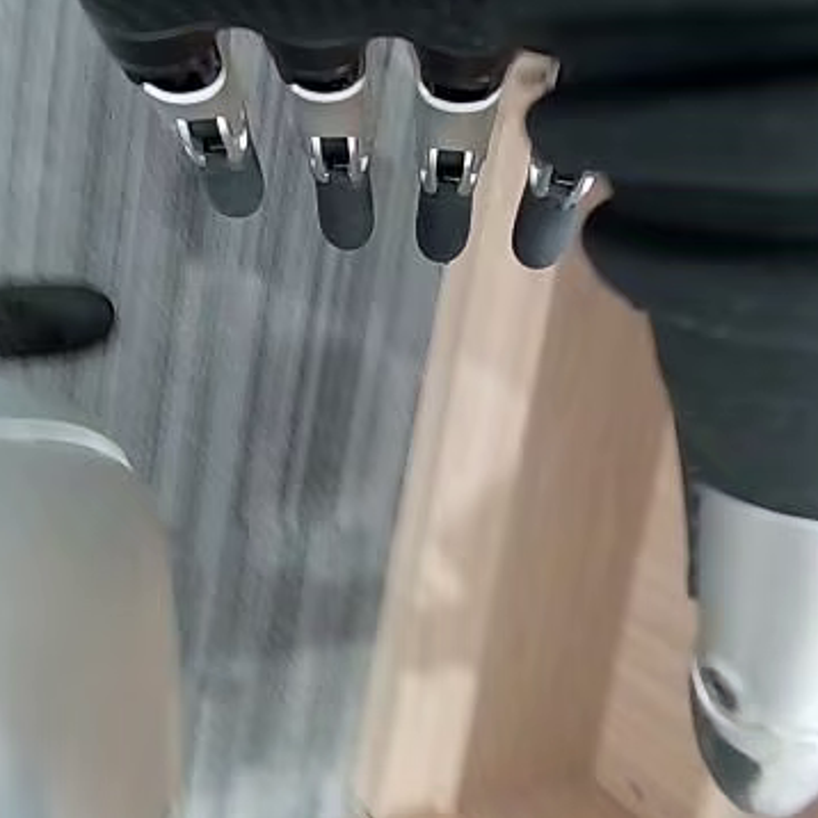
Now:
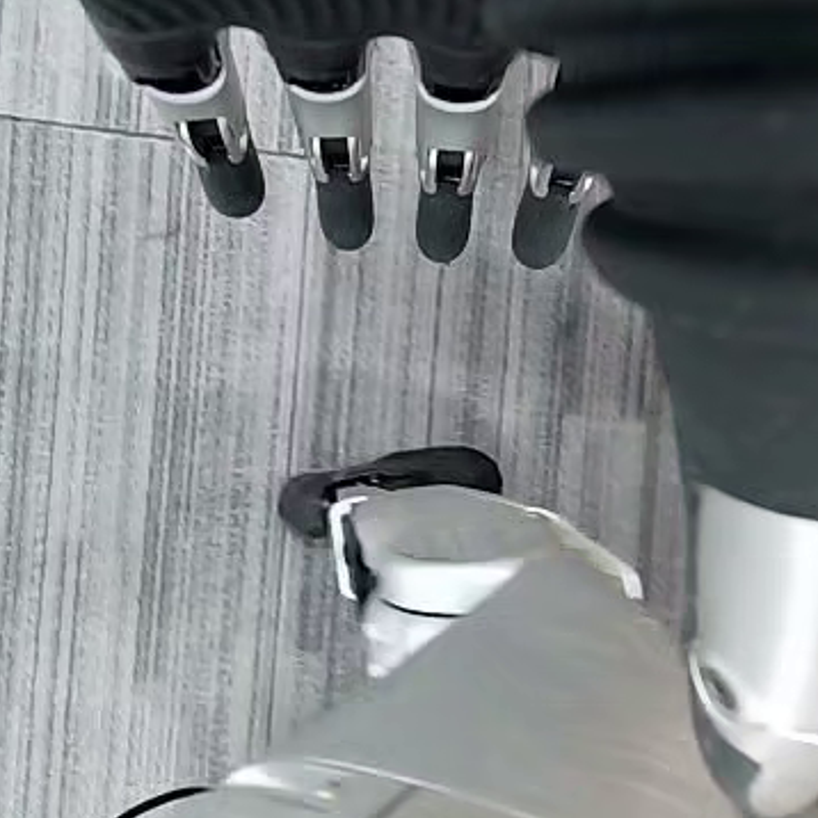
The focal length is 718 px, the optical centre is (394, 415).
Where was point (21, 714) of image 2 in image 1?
out of view
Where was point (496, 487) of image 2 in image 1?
[105, 318]
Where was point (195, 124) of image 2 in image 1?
on the gripper
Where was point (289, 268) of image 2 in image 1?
out of view
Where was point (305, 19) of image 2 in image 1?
on the gripper
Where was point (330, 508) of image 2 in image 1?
out of view
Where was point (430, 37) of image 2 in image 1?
on the gripper
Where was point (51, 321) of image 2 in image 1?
out of view
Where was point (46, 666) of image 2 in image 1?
out of view
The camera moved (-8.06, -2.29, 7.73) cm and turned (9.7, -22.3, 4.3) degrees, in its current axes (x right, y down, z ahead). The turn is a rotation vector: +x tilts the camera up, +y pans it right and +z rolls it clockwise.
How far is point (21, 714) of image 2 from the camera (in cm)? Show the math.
In image 1: out of view, so can't triangulate
Estimated depth ≈ 58.2 cm
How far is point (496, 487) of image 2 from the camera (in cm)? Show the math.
In image 1: (105, 318)
Lens distortion: small
Corrected for the turn = (105, 318) rotated by (-9.7, 22.3, -4.3) degrees = (398, 454)
Shift in x = 398 - 496 = -98 px
Pixels from centre = 398 - 394 = 4 px
Depth = (focal length * move right - pixels from centre * move ahead) / shift = (718 * (-8.06) - 4 * 7.73) / (-98) = (-5787.08 - 30.92) / (-98) = -5818 / (-98) = 59.4 cm
